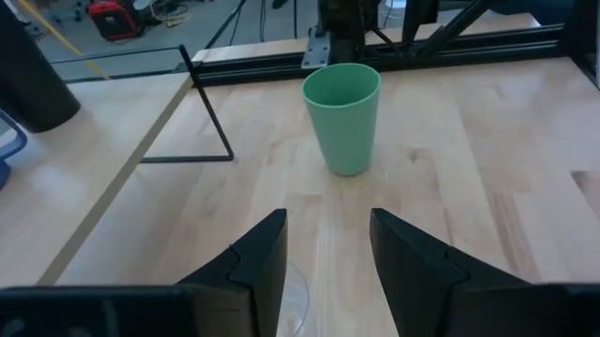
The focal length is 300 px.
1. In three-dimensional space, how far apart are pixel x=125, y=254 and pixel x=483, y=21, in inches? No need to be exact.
30 inches
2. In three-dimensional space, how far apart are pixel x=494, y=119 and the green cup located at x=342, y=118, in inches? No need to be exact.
10 inches
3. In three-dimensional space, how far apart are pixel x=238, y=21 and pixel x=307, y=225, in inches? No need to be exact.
136 inches
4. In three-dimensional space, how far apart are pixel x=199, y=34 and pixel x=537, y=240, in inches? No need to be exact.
140 inches
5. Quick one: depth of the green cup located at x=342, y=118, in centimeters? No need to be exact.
31 centimeters
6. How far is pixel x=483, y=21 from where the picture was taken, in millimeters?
610 millimeters
